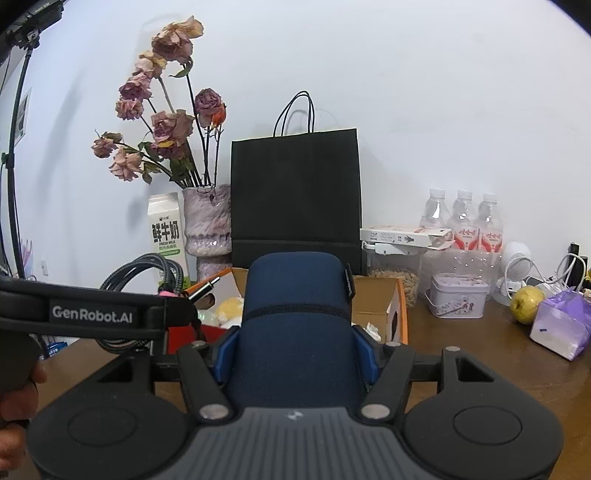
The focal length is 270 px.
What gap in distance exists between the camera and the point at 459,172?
48.2 centimetres

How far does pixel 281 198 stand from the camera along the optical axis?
49.5 cm

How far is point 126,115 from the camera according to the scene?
17.69 inches

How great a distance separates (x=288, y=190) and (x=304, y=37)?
1.326ft

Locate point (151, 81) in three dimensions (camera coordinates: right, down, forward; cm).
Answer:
(-43.7, -56.0, 60.5)

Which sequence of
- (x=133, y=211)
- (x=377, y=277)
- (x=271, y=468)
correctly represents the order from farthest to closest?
(x=133, y=211), (x=377, y=277), (x=271, y=468)

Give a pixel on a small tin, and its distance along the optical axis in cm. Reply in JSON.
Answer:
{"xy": [458, 295], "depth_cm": 41.9}

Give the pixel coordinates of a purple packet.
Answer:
(562, 329)

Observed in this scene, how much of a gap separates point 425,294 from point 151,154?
664mm

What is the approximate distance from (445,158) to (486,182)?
107mm

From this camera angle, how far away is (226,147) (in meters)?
0.609

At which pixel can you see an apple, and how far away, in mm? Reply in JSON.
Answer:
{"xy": [526, 299], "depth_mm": 347}

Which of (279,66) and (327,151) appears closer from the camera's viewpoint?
(327,151)

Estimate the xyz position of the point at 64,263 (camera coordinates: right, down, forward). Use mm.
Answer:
(-1095, -14, 952)

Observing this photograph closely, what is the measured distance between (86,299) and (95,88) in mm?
1143

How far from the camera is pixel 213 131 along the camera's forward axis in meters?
0.608

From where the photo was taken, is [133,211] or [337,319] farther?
[133,211]

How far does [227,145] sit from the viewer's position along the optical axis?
23.90 inches

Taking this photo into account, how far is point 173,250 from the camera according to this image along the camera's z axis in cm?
54.8

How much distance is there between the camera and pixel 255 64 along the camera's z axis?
53.2cm

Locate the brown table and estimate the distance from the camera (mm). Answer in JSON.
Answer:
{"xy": [492, 340], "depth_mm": 341}
